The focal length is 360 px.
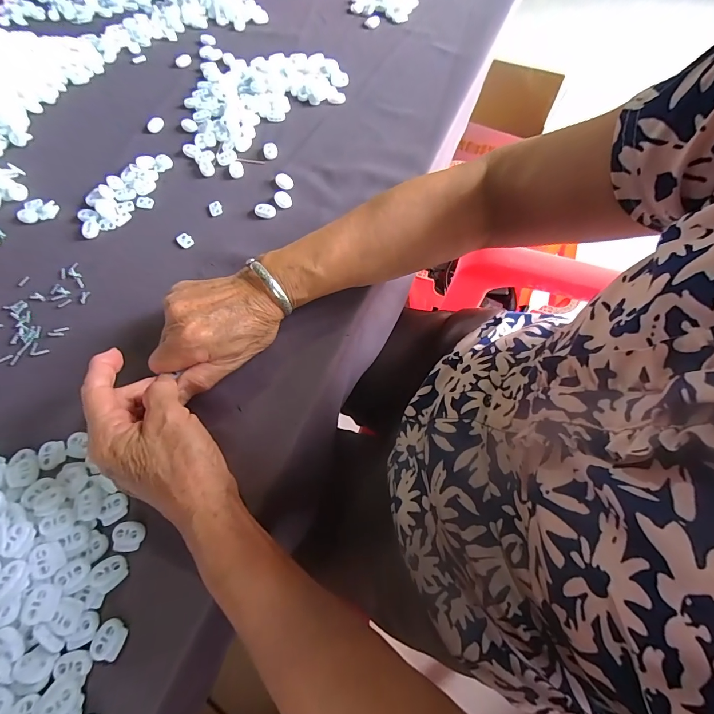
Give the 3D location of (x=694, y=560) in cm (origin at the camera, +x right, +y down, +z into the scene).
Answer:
(11.6, 7.0, 12.5)

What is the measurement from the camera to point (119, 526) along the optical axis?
264 mm

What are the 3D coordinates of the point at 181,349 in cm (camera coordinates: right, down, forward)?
(-13.0, -0.5, 26.8)

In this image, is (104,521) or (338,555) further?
(338,555)

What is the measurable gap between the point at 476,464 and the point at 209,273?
30.4 centimetres

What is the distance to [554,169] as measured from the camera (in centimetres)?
27.7

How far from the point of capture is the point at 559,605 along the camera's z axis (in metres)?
0.181

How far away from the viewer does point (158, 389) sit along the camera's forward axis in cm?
24.8

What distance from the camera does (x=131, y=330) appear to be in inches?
13.16

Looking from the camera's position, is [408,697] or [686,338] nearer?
[686,338]

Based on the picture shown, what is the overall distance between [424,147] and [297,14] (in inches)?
13.92

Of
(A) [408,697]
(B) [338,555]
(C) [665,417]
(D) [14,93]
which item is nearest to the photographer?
(C) [665,417]

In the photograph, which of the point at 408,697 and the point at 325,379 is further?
the point at 325,379

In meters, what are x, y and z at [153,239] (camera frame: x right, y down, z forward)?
(-0.215, -0.124, 0.383)

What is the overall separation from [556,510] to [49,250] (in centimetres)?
49.7

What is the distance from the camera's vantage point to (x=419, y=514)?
1.011 feet

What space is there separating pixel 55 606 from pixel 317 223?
1.222 ft

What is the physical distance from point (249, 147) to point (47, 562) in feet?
1.449

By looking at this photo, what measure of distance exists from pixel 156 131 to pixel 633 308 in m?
0.543

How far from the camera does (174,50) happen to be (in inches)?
20.69

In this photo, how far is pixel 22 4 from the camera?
23.35 inches

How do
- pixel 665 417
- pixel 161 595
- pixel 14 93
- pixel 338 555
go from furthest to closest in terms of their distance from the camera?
pixel 14 93 > pixel 338 555 > pixel 161 595 > pixel 665 417

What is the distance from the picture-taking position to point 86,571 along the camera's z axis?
248mm
